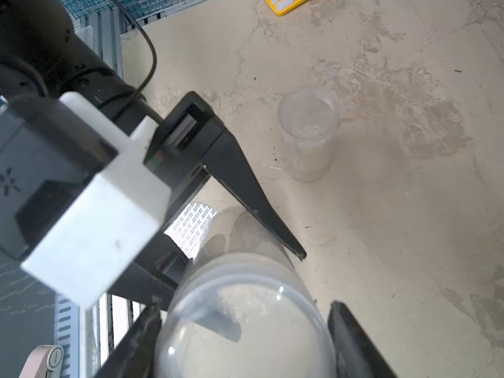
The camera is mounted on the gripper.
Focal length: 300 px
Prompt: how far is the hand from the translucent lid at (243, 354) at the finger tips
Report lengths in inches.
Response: My estimate: 0.4 inches.

